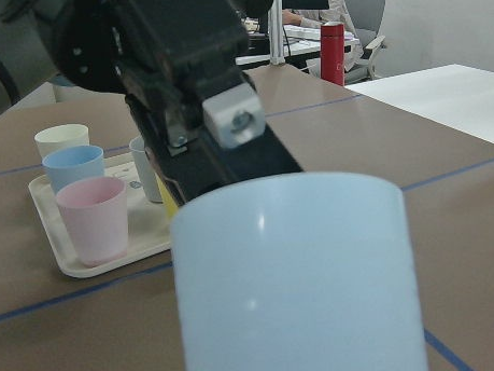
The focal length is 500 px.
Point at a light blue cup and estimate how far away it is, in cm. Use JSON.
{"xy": [69, 165], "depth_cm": 68.6}
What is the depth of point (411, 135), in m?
0.884
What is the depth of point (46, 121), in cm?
109.3
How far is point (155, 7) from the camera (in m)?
0.191
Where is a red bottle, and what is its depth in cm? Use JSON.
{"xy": [330, 30], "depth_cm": 131.7}
